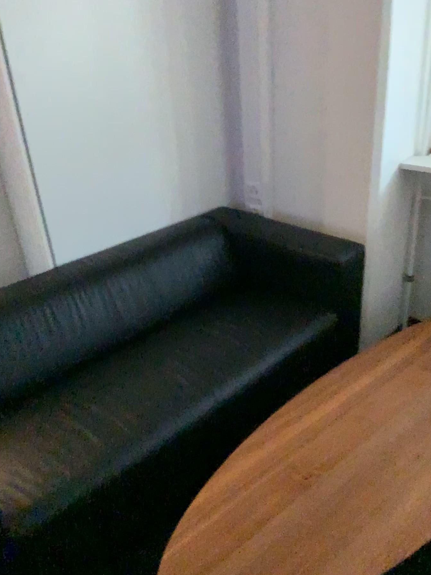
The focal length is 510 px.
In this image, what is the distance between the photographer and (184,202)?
97.9 inches

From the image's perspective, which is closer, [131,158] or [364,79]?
[364,79]

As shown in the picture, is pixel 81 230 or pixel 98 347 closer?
pixel 98 347

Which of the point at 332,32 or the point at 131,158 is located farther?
the point at 131,158

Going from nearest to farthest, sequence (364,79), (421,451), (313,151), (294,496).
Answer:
(294,496), (421,451), (364,79), (313,151)

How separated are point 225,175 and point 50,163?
3.20 feet

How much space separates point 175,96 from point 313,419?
4.92 ft

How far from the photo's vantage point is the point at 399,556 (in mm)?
1157

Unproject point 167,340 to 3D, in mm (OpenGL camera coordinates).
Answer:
(-185, -207, -2002)

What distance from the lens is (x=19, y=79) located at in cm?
178

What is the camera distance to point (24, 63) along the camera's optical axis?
1775mm

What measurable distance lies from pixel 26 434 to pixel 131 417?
1.05 feet

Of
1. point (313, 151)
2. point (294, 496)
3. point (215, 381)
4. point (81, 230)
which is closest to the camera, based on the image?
point (294, 496)

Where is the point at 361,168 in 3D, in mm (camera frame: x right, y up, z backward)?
(605, 492, -2110)

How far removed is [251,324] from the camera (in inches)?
80.5

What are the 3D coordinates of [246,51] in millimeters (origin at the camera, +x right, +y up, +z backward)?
(145, 1093, -2354)

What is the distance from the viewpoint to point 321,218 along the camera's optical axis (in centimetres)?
241

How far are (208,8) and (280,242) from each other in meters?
1.08

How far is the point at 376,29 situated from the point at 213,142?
0.91m

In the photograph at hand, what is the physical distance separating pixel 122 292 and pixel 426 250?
148 cm

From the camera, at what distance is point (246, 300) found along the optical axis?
7.42 feet

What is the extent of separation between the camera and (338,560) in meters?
1.16

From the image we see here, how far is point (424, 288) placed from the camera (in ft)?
8.52
